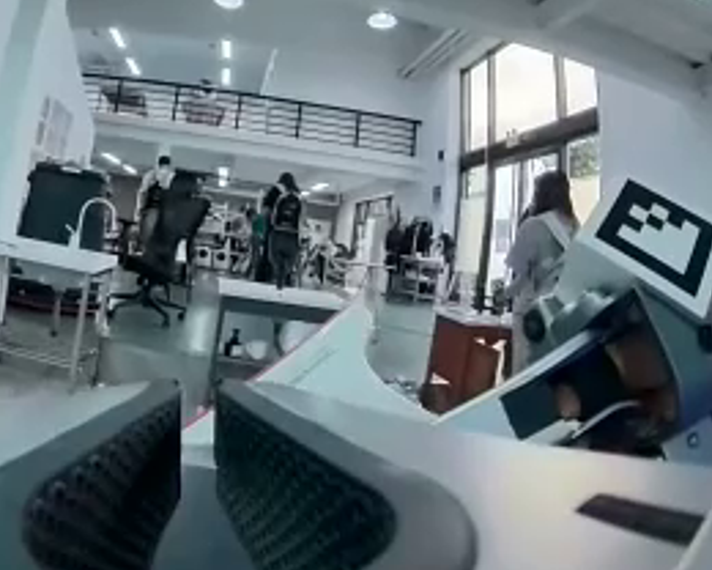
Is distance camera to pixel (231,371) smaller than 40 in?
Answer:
No
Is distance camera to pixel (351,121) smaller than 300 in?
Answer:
Yes
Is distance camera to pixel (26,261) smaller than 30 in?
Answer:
No
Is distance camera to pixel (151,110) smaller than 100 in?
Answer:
No
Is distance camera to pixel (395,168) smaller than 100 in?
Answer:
No
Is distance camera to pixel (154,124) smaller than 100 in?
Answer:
No
